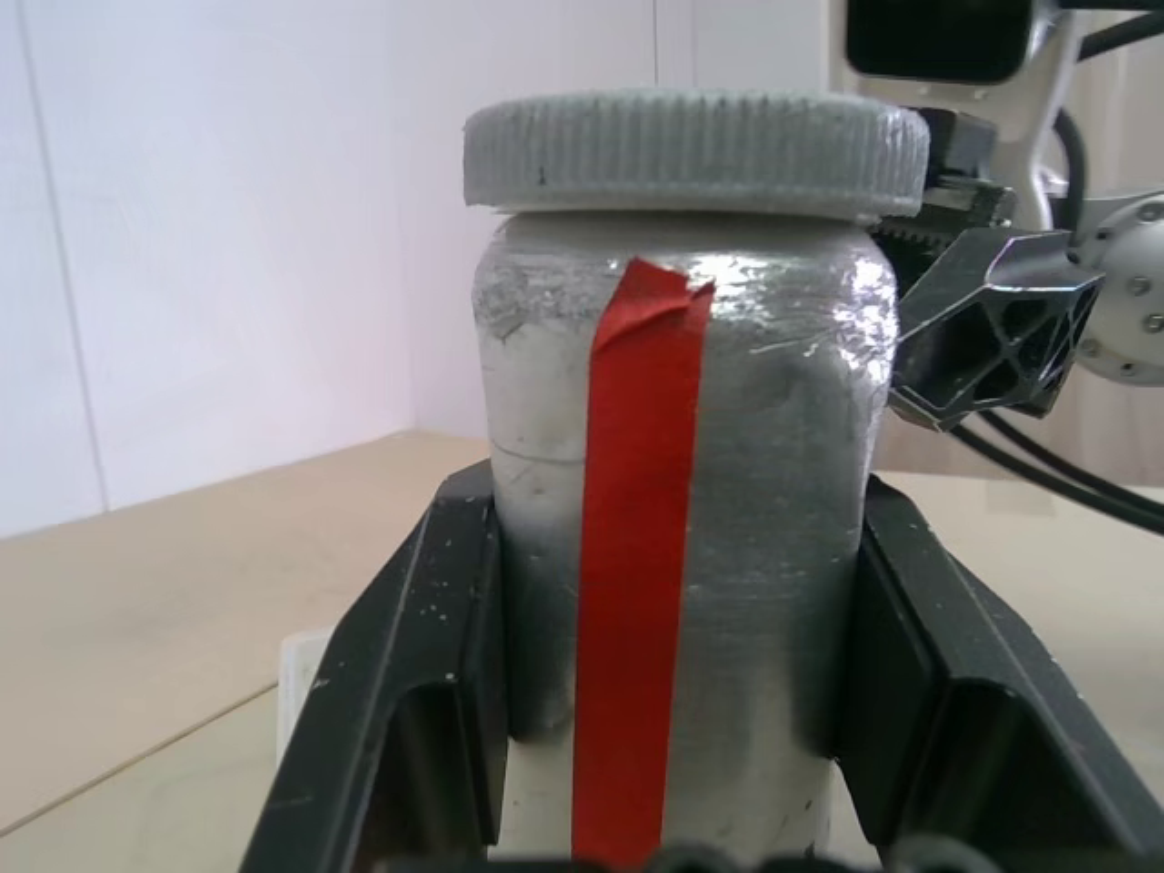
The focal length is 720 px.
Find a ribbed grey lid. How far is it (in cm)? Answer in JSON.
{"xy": [692, 153], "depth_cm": 6.0}
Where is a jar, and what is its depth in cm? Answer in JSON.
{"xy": [677, 528], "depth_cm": 6.4}
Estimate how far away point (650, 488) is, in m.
0.064
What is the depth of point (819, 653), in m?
0.071
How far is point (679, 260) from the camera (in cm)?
6.2
